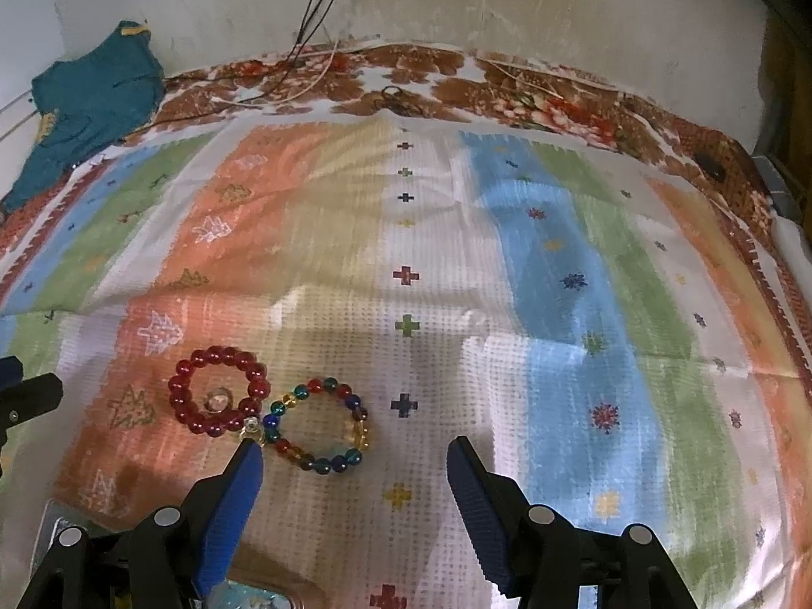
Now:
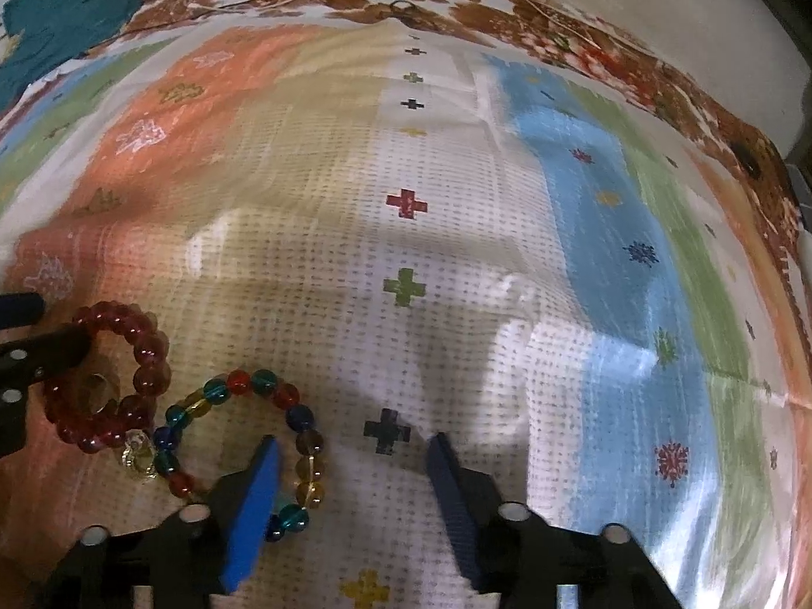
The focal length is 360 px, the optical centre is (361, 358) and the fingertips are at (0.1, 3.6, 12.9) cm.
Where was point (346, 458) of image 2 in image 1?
[381, 421]
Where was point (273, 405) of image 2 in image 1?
[336, 397]
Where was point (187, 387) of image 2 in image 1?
[282, 392]
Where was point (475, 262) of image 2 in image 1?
[447, 306]
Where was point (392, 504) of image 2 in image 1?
[410, 443]
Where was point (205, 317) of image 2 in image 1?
[290, 352]
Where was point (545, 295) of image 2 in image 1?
[493, 319]
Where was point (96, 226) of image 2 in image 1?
[199, 295]
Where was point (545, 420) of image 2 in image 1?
[500, 394]
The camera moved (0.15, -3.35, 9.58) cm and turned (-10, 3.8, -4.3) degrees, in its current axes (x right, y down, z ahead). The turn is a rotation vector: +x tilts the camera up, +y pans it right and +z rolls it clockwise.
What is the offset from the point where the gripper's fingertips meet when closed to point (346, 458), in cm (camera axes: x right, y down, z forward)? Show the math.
Same point in image 1: (381, 421)
Lens distortion: small
Without the rotation = (381, 421) rotated by (10, -3.8, 4.3) degrees = (355, 358)
Shift in y = 358 − 458 = -100 px
Pixels from centre = 358 − 358 = 0 px
Depth = (focal length × move down − pixels from centre × move ahead) ÷ shift = (360 × (-3.35) − 0 × 9.58) ÷ (-100) = (-1206 − 0) ÷ (-100) = -1206 ÷ (-100) = 12.1 cm
Right of the camera = (x − centre x) × depth ÷ focal length = (346 − 361) × 12.1 ÷ 360 = -0.5 cm
Down from the camera = (y − centre y) × depth ÷ focal length = (458 − 358) × 12.1 ÷ 360 = 3.4 cm
From the fingertips = (right, down, depth) − fingertips = (-0.5, 3.4, 12.1) − (0.1, 3.6, 12.9) = (-0.6, -0.2, -0.8) cm
If I closed now, would that point be between the fingertips? yes
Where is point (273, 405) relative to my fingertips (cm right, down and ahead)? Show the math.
Same point in image 1: (336, 397)
Lens distortion: small
Without the rotation = (336, 397) rotated by (10, -3.8, 4.3) degrees = (311, 331)
Shift in y = 331 − 405 = -74 px
Pixels from centre = 331 − 358 = -27 px
Depth = (focal length × move down − pixels from centre × move ahead) ÷ shift = (360 × (-3.35) − (-27) × 9.58) ÷ (-74) = (-1206 − (-258.66)) ÷ (-74) = -947.34 ÷ (-74) = 12.8 cm
Right of the camera = (x − centre x) × depth ÷ focal length = (273 − 361) × 12.8 ÷ 360 = -3.1 cm
Down from the camera = (y − centre y) × depth ÷ focal length = (405 − 358) × 12.8 ÷ 360 = 1.7 cm
From the fingertips = (right, down, depth) − fingertips = (-3.1, 1.7, 12.8) − (0.1, 3.6, 12.9) = (-3.2, -1.9, -0.1) cm
If I closed now, would that point be between the fingertips? no
